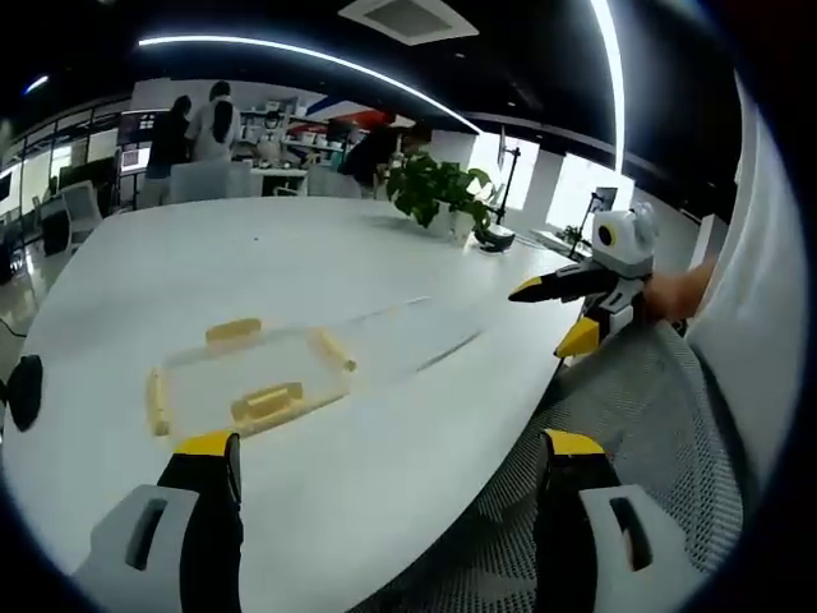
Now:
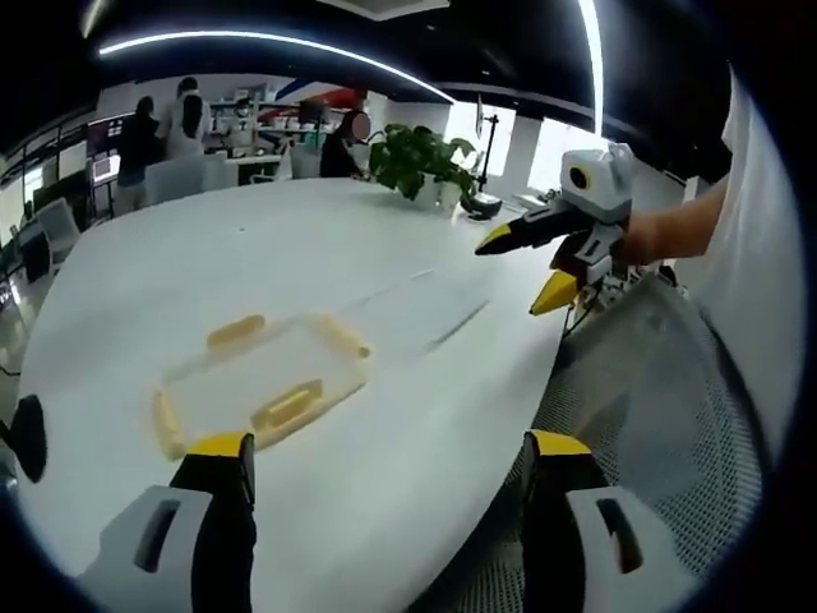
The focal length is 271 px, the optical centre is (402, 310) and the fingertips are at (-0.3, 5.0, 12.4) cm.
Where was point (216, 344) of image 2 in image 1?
[214, 340]
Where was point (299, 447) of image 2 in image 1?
[277, 443]
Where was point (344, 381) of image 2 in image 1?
[326, 389]
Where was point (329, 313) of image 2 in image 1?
[323, 327]
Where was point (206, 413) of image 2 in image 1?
[194, 399]
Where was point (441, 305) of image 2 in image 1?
[436, 330]
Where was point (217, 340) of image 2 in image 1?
[215, 336]
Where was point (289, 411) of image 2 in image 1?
[267, 406]
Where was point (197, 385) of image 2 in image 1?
[191, 373]
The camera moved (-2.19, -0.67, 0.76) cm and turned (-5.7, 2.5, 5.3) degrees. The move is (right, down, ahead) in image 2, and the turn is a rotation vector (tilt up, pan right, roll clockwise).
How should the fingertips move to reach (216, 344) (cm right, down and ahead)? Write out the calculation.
In image 1: (214, 340)
Lens distortion: too large to triangulate
Depth by eye ≈ 20.5 cm
Right of the camera ≈ -17.1 cm
Down from the camera ≈ 3.1 cm
From the fingertips = (right, down, depth) − fingertips = (-17.1, 3.1, 20.5) − (-0.3, 5.0, 12.4) = (-16.8, -1.9, 8.1) cm
Between the fingers? no
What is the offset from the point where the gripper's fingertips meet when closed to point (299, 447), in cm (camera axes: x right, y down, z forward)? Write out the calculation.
In image 1: (277, 443)
Lens distortion: too large to triangulate
Depth by eye ≈ 17.0 cm
Right of the camera ≈ -7.6 cm
Down from the camera ≈ 10.0 cm
From the fingertips = (right, down, depth) − fingertips = (-7.6, 10.0, 17.0) − (-0.3, 5.0, 12.4) = (-7.3, 5.0, 4.6) cm
Between the fingers? no
